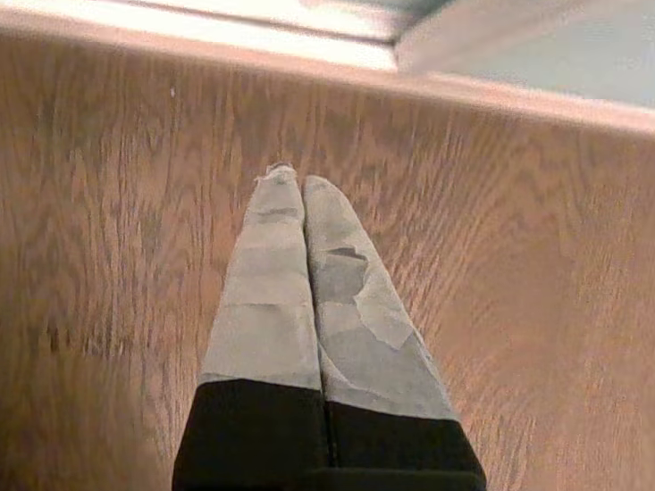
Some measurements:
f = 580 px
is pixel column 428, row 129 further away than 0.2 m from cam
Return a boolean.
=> True
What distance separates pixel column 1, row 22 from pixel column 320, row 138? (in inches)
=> About 11.6 in
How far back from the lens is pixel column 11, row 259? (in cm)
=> About 48.7 cm
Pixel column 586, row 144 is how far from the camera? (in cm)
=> About 56.3 cm
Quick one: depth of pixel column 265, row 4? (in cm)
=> About 42.4 cm
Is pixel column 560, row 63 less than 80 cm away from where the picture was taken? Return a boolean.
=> True
